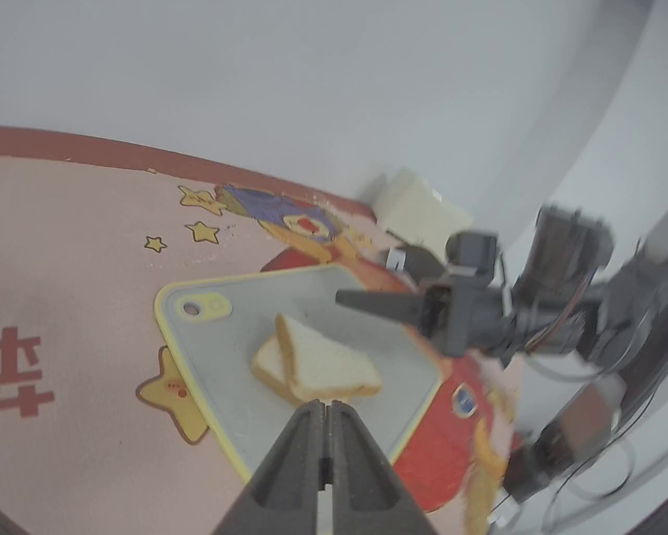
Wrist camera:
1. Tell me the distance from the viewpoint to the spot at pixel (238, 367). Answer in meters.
0.170 m.
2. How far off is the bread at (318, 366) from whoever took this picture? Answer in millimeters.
182 mm.
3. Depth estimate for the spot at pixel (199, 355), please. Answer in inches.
6.2 in.
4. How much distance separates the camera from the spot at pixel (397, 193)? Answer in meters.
0.658 m.
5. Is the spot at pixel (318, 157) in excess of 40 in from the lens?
No.
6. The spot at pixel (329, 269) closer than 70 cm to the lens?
Yes.
